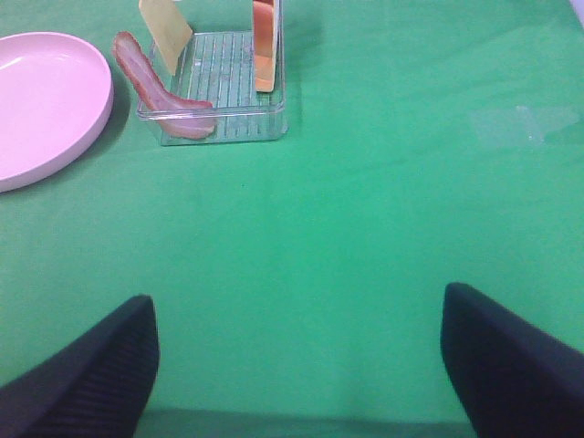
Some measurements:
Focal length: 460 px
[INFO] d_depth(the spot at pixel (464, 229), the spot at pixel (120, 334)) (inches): 10.8
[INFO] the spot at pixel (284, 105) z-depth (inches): 16.5
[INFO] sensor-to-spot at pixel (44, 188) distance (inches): 16.3
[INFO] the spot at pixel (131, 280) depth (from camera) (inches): 14.2
